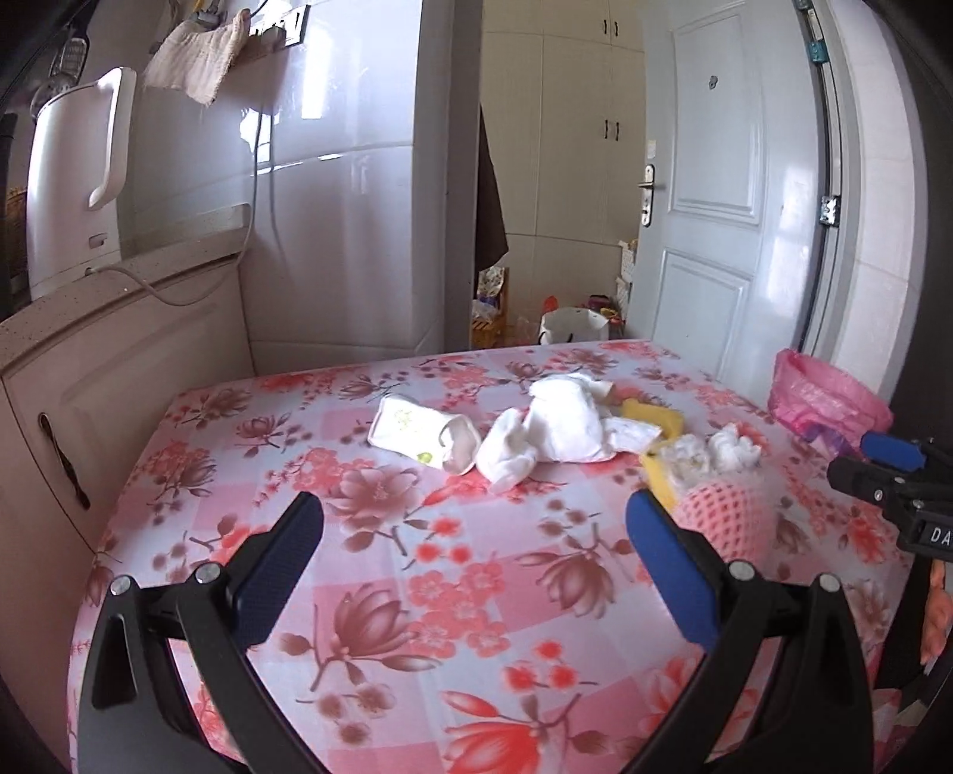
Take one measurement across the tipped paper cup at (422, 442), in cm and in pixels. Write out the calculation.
Real size ≈ 4.7 cm
Opposite edges: (416, 461), (435, 410)
Size in the image = √((435 − 416)² + (461 − 410)²) = 54 px
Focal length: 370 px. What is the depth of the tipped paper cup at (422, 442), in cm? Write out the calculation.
Distance = focal length × real size / size in the image = 370 × 4.7 / 54 = 32.2 cm
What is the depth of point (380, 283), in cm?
50.5
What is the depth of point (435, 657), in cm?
16.6
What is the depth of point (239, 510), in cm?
24.5
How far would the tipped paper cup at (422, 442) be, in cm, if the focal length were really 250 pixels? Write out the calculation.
Distance = focal length × real size / size in the image = 250 × 4.7 / 54 = 21.8 cm
